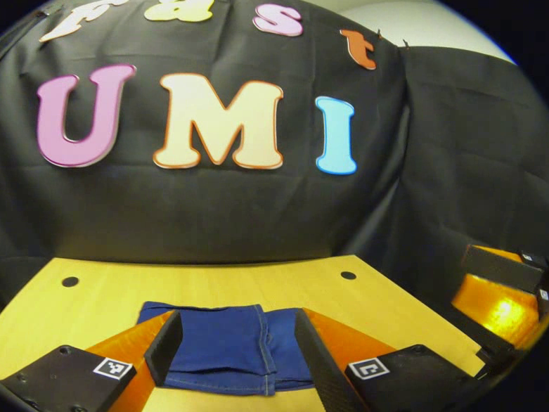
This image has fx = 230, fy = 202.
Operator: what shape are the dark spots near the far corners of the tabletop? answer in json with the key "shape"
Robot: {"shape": "round"}
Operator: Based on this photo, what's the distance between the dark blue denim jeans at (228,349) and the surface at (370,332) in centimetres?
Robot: roughly 30.2 centimetres
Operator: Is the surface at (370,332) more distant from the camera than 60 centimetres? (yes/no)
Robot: no
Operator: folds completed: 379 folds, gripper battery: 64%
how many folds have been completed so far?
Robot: 379 folds have been completed so far.
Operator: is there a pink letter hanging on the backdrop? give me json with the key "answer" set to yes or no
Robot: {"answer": "yes"}
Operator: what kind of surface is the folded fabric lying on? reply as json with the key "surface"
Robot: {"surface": "light wooden table"}
